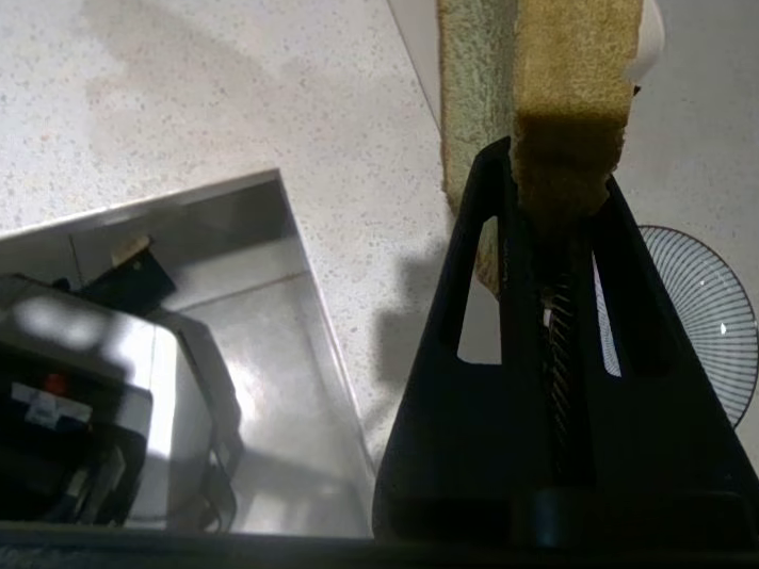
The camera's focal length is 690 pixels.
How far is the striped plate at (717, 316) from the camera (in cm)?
54.7
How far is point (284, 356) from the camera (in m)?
1.32
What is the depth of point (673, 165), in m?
0.61
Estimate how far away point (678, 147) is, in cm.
61.4
